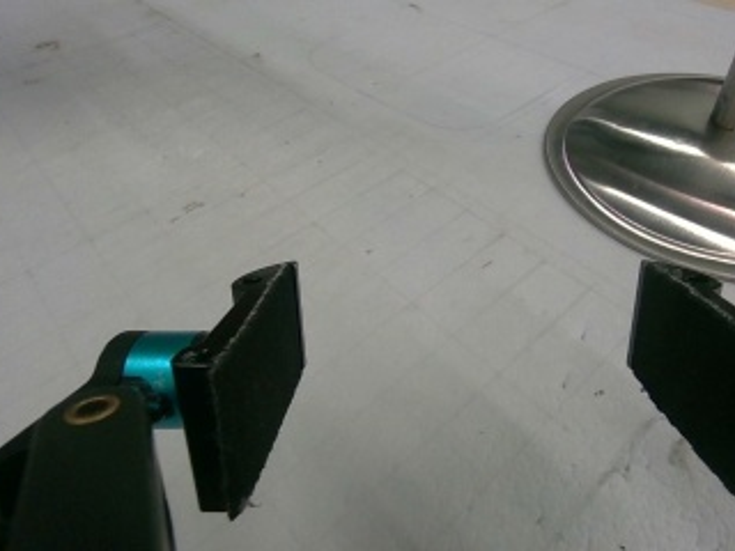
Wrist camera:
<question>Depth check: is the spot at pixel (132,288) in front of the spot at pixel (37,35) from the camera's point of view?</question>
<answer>Yes.</answer>
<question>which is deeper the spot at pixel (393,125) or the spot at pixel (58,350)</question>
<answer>The spot at pixel (393,125).</answer>
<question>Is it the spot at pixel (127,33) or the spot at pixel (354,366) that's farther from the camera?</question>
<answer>The spot at pixel (127,33).</answer>
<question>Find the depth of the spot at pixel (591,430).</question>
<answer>0.131 meters.</answer>
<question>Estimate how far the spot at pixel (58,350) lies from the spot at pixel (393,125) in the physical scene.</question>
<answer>0.169 meters.</answer>
